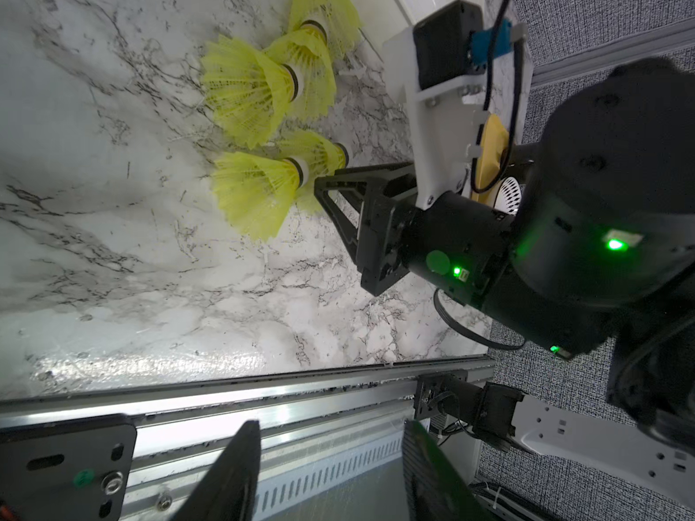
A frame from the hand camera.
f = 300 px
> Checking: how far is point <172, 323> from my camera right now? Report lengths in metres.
It's 0.208 m away.
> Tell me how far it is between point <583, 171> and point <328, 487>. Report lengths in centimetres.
Somewhere around 39.4 cm.
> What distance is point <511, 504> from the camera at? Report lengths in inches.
Maybe 27.6 in.
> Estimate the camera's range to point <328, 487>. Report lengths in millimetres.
351 mm.
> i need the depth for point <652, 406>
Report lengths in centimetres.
Roughly 14.7 cm from the viewpoint.
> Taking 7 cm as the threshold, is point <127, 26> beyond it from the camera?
yes
